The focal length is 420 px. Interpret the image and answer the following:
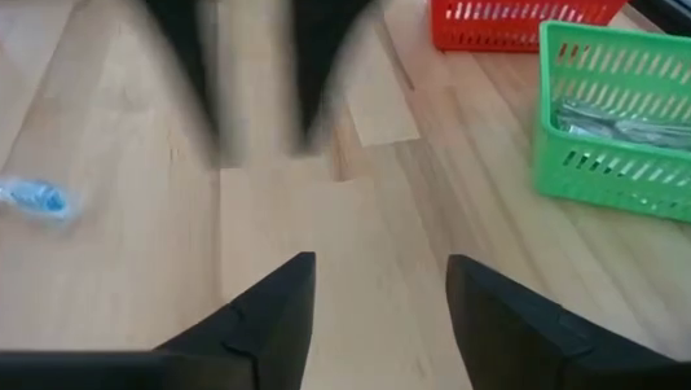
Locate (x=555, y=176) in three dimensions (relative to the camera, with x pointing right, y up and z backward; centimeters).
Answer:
(11.6, 1.0, -22.9)

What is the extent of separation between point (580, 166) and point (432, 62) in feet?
0.524

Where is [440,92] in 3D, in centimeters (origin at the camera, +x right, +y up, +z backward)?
(7.1, 7.6, -31.3)

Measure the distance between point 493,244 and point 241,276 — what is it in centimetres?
13.6

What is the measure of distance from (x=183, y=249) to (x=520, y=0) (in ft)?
0.940

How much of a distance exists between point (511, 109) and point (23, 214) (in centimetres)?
32.0

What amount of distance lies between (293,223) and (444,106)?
0.143 metres

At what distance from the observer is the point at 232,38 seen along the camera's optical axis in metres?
0.365

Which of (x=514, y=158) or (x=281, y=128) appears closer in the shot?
(x=514, y=158)

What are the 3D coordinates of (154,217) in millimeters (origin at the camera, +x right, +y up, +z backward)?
(-110, -13, -244)

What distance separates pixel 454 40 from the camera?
0.336 meters

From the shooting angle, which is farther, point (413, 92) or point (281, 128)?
point (413, 92)

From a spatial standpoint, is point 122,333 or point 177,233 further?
point 177,233

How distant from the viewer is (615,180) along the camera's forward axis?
218 millimetres

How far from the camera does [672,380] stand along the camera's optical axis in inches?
1.64

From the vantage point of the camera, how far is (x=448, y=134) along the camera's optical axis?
0.933 feet

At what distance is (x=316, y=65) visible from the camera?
0.159 m

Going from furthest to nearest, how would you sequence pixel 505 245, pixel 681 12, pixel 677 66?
pixel 681 12 → pixel 677 66 → pixel 505 245

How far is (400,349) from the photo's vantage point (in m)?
0.194

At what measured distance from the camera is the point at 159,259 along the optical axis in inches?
8.90

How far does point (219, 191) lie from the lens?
0.256 meters

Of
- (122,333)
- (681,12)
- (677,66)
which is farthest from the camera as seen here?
(681,12)

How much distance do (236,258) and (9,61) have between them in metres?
0.289
